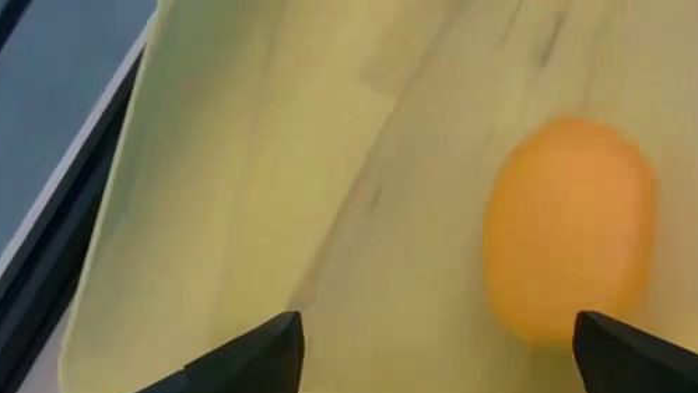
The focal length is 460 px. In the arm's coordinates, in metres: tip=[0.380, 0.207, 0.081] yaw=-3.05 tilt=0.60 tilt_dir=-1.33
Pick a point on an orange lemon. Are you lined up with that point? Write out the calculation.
Orange lemon: pixel (570, 228)
Spot straight below the gripper: (443, 349)
Offset right in the image ≈ 0.041 m
Offset up in the image ≈ 0.034 m
Image right, in the arm's axes = (cos(yaw), sin(yaw)) = (cos(-3.05), sin(-3.05)) = (-0.996, -0.091)
Image up, in the arm's axes = (-sin(yaw), cos(yaw)) = (0.091, -0.996)
Move = offset right · image right + offset up · image up = 0.041 · (-0.996, -0.091) + 0.034 · (0.091, -0.996) = (-0.038, -0.038) m
New position = tip + move = (0.380, 0.207) + (-0.038, -0.038) = (0.342, 0.169) m
Length of the move = √((-0.038)² + (-0.038)²) = 0.054 m
Lined up (within 0.02 m)? 0.054 ≥ 0.02, so no
